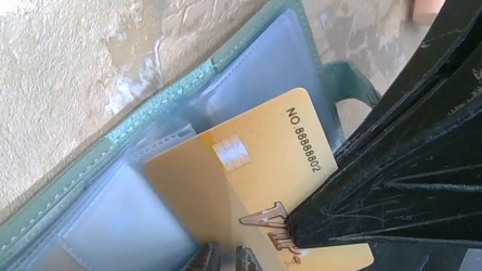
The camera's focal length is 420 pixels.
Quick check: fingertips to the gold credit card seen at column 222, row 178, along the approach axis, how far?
0.010 metres

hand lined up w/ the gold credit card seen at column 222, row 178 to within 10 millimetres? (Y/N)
N

